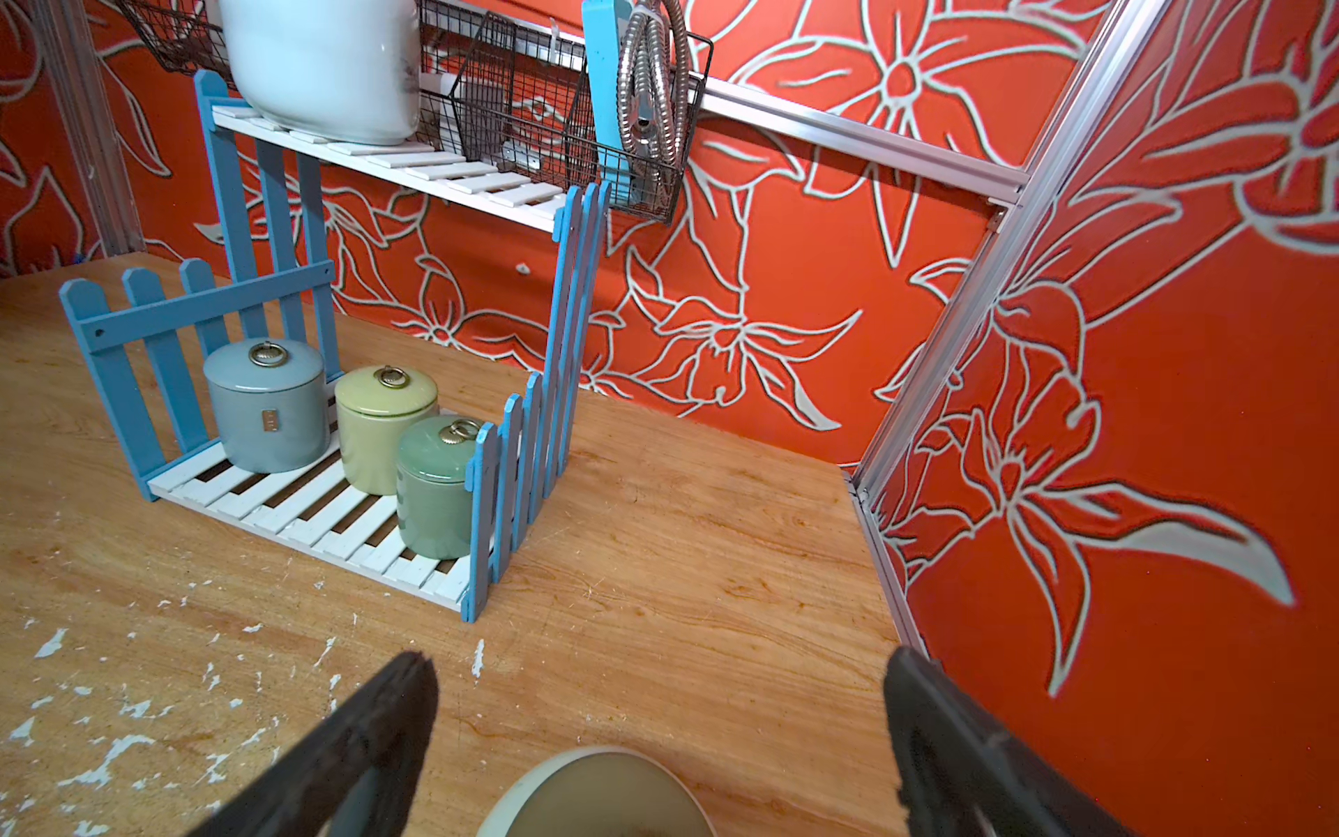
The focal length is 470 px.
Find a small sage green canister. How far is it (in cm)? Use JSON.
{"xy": [434, 487], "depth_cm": 34.7}
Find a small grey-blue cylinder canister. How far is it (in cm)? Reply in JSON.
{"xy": [268, 405], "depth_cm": 37.8}
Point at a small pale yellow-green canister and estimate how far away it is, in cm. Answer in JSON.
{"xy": [383, 427], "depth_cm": 38.9}
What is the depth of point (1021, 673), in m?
0.406
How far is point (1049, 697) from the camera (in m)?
0.377
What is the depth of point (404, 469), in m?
0.349
